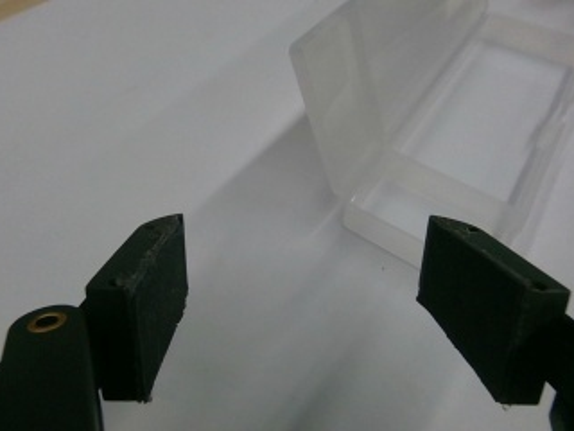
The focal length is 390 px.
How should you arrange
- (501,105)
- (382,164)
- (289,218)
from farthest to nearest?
(501,105) → (382,164) → (289,218)

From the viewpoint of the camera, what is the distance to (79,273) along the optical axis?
0.178 metres

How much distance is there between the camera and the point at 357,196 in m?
0.208

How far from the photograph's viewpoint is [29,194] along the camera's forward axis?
0.205 meters

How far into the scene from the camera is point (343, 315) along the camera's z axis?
0.170 meters

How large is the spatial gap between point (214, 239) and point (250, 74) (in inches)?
5.36

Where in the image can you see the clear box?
(451, 135)

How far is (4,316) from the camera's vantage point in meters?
0.165

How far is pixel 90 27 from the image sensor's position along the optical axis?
0.304 metres

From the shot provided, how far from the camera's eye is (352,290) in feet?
0.582

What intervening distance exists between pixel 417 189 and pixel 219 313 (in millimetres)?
122

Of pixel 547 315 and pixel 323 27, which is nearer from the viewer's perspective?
pixel 547 315

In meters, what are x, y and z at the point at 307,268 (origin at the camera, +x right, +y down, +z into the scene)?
(0.009, 0.025, 0.183)

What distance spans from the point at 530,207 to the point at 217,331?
0.553ft

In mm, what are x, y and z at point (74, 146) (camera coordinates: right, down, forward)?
(-128, -42, 227)

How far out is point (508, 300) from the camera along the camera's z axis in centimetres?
7.4

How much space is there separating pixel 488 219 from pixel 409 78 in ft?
0.302
